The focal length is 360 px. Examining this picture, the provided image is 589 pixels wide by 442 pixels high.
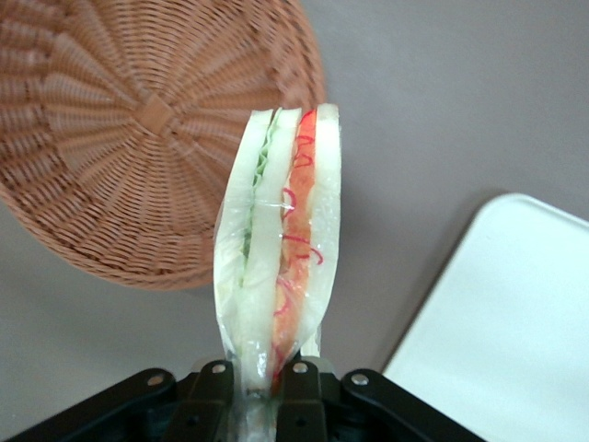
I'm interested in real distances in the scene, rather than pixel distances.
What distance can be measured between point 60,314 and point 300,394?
0.399 m

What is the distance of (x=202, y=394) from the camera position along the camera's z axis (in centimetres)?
10.1

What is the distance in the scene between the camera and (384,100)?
310mm

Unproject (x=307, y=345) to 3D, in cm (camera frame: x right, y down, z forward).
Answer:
(0.4, 4.5, 13.5)

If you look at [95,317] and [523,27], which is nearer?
[523,27]

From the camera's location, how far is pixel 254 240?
14.7cm

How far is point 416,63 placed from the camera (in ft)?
0.984

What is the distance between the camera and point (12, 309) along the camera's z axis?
39.9 cm

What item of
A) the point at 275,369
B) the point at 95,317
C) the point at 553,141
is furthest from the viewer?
the point at 95,317

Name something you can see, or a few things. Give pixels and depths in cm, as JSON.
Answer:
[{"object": "sandwich", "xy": [282, 245], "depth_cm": 14.5}, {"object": "basket", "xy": [139, 137], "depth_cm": 32.1}, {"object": "tray", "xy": [515, 322], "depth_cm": 35.5}]

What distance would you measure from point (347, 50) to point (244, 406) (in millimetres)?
283

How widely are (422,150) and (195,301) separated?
272mm

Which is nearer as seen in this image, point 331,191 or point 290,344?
point 290,344

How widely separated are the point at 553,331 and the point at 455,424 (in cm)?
34.6

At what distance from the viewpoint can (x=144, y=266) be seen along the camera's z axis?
1.055ft

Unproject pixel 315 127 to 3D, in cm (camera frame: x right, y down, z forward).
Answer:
(0.9, -4.9, 18.0)

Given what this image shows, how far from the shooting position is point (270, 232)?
0.486 feet

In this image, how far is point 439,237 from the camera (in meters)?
0.339
